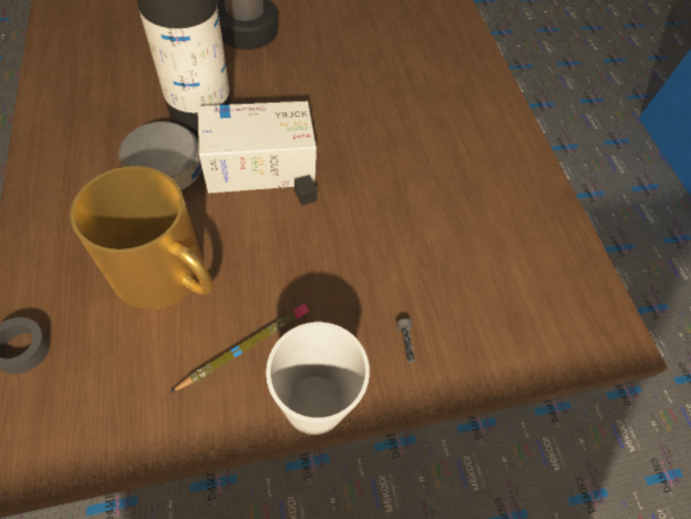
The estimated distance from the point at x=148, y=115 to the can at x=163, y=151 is 104 mm.
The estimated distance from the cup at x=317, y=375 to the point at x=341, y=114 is 354 mm.
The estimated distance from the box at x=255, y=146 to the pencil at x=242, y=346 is 211 mm.
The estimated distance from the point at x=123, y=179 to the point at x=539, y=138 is 514 mm.
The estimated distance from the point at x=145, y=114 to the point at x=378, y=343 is 408 mm.
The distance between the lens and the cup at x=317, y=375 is 494 mm.
